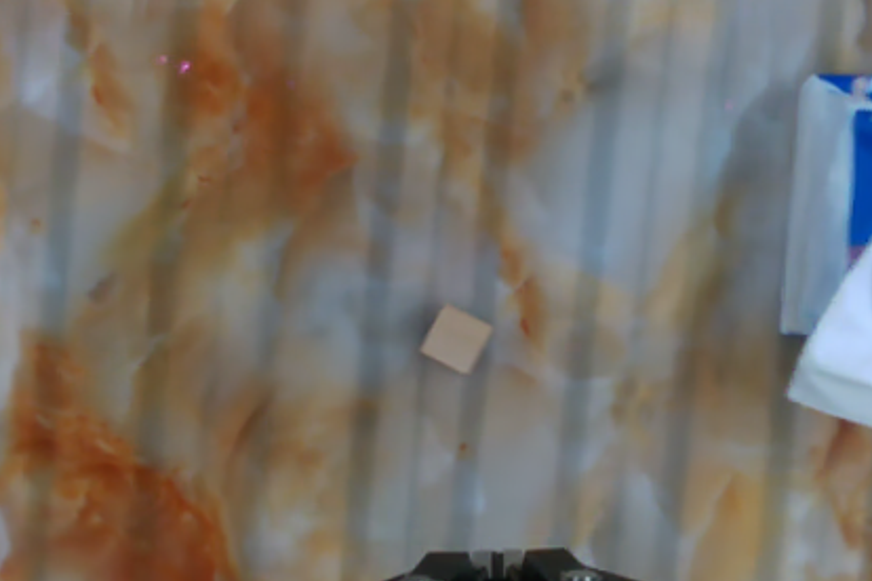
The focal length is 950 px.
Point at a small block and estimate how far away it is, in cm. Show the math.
Position in the image: (458, 337)
Endpoints: (432, 327), (481, 352)
Size in pixels = sqrt((481 - 432)^2 + (352 - 327)^2) = 55 px
Real size ≈ 2.0 cm
Depth = focal length * real size / size in pixels = 950 * 2.0 / 55 = 34.5 cm
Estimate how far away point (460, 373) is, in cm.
36.4
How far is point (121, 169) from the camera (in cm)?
35.8
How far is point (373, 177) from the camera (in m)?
0.360
